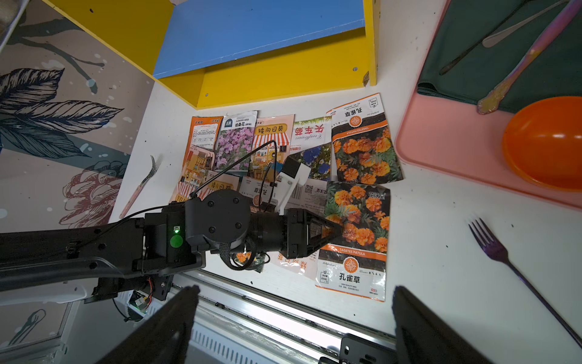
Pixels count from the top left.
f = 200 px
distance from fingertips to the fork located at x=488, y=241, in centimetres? 34.5 centimeters
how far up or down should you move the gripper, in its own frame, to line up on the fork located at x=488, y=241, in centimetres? down by 11.7 centimeters
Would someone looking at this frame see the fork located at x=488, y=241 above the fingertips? yes
